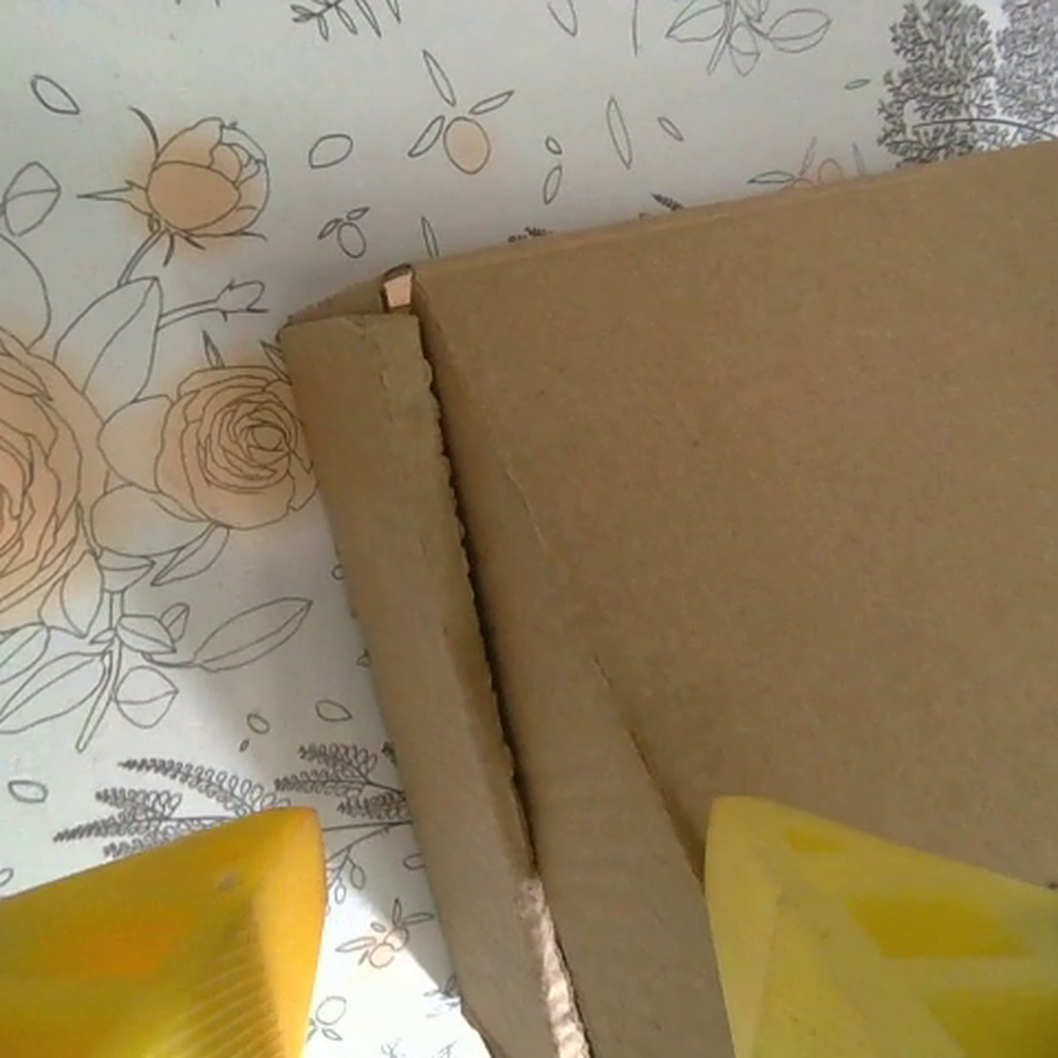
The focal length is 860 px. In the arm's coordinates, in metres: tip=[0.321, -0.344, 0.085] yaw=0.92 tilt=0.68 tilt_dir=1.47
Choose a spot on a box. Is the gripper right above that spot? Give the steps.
Box: at (790, 497)
Going straight down, the gripper lands at: (301, 698)
Error right in the picture ~ 0.051 m
Error up in the picture ~ 0.035 m
Picture right, in the arm's axes = (cos(yaw), sin(yaw)) = (cos(0.92), sin(0.92)) = (0.606, 0.796)
Picture up, in the arm's axes = (-sin(yaw), cos(yaw)) = (-0.796, 0.606)
Move = error right * picture right + error up * picture up = 0.051 * (0.606, 0.796) + 0.035 * (-0.796, 0.606) = (0.003, 0.062) m
Goal = tip + move = (0.321, -0.344) + (0.003, 0.062) = (0.324, -0.282) m
Length of the move = sqrt(0.003**2 + 0.062**2) = 0.062 m
Lined up (within 0.02 m)? 0.062 >= 0.02, so no
